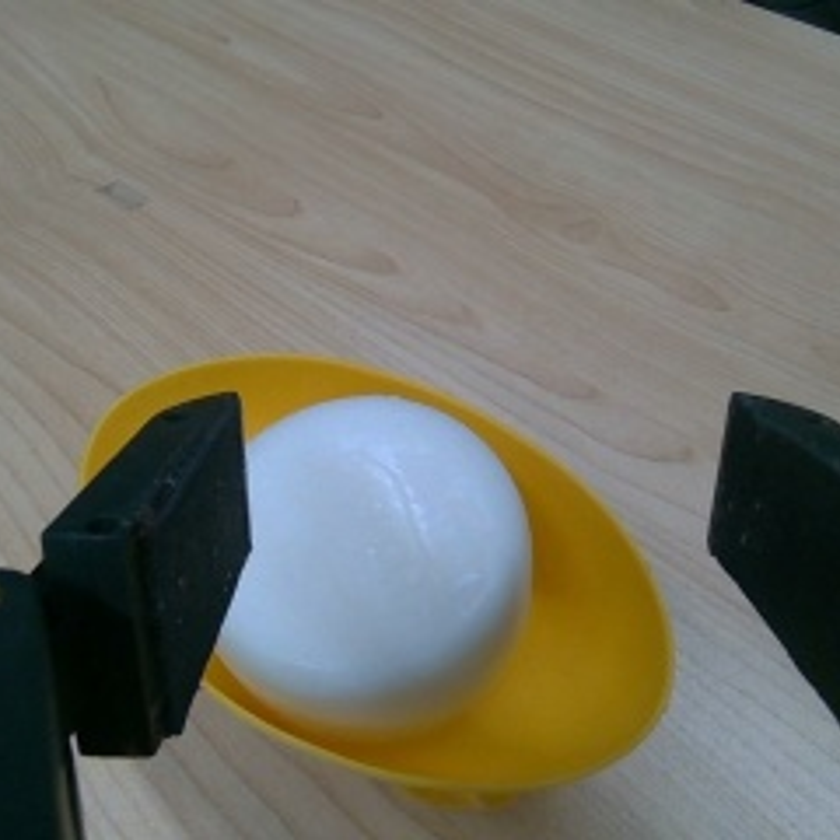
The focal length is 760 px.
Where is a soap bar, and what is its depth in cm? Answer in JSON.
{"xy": [379, 600], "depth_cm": 13.3}
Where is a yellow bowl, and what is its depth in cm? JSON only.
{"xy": [572, 705], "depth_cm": 14.3}
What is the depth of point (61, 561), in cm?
6.9
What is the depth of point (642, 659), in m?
0.137
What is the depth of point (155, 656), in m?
0.072
